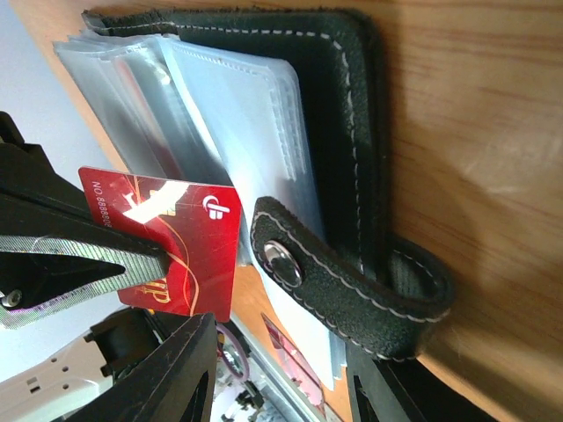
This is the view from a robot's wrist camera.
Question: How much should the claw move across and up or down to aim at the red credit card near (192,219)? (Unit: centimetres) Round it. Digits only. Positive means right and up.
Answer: -3, 2

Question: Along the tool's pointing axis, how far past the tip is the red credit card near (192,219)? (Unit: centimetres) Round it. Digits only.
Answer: 4

